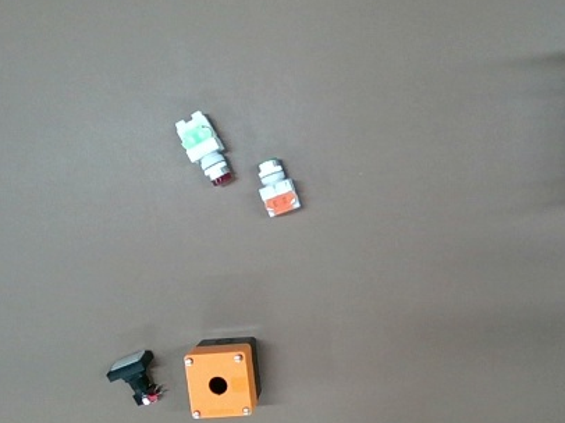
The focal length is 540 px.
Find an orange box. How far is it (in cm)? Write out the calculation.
Position in the image: (219, 365)
Edge pixels: (219, 340), (224, 416)
Span in the image = sqrt((224 - 219)^2 + (416 - 340)^2) = 76 px
Real span: about 8.8 cm
Depth = focal length * real span / span in the image = 540 * 8.8 / 76 = 62.5 cm
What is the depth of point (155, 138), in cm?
64.0
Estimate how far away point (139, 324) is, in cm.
67.7
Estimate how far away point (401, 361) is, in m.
0.669
